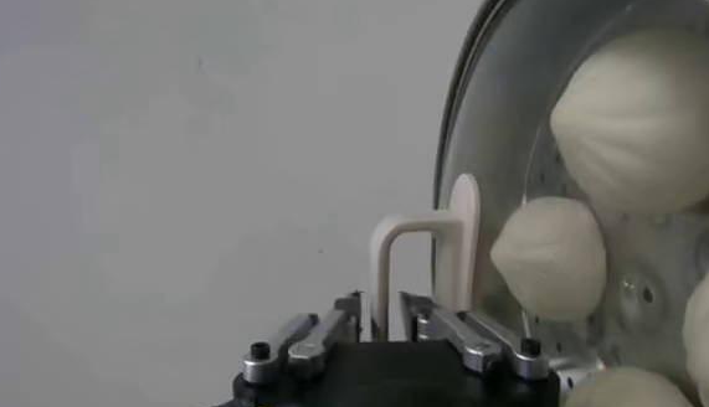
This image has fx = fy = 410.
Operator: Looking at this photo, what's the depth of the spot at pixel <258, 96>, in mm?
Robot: 488
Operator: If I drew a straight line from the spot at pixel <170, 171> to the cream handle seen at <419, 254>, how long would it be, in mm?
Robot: 327
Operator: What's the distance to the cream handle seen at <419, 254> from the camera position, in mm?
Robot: 518
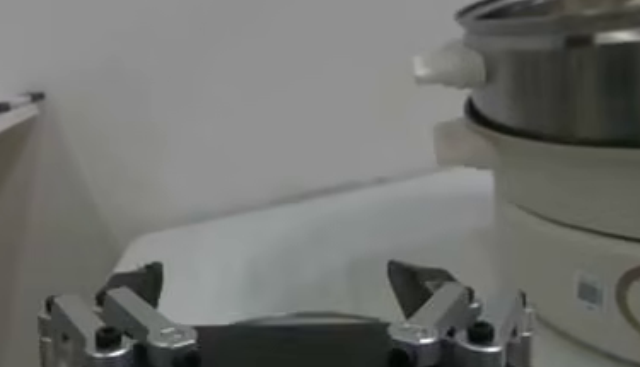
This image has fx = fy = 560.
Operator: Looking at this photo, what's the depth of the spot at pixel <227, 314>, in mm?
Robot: 521
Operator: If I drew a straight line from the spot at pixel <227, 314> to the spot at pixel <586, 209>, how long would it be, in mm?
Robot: 313
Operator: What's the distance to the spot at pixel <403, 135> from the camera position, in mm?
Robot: 742
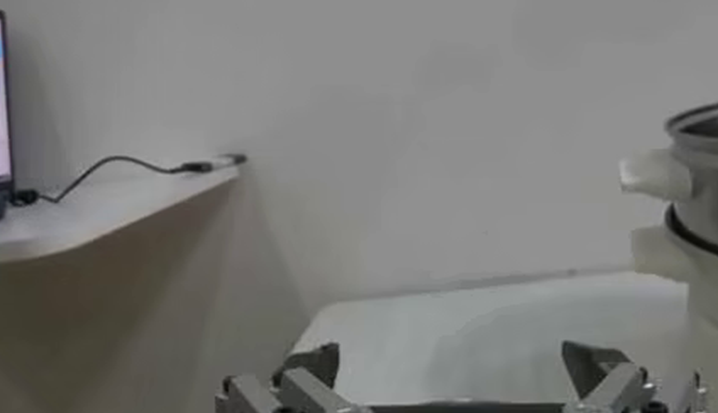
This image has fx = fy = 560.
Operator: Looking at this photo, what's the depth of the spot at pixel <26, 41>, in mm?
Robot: 820
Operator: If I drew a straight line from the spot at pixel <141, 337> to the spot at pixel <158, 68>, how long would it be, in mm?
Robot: 401
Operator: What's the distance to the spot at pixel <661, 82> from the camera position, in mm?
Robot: 633
